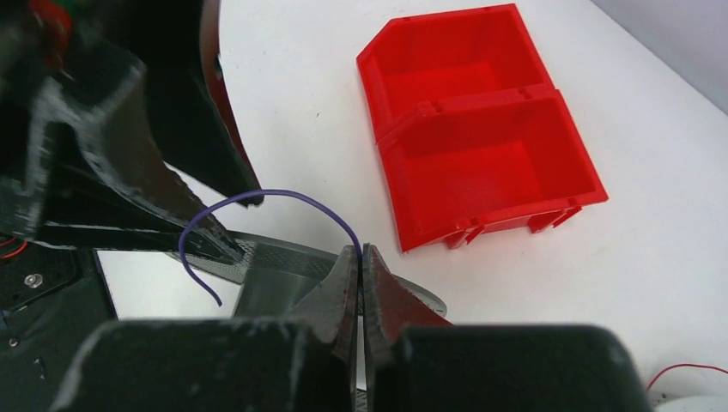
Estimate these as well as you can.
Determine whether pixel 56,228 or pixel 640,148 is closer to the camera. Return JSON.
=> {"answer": "pixel 56,228"}
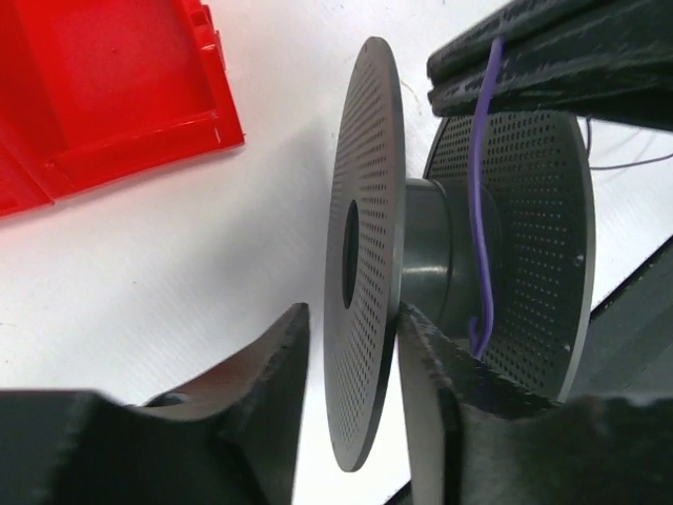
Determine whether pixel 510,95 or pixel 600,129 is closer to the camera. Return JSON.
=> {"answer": "pixel 510,95"}
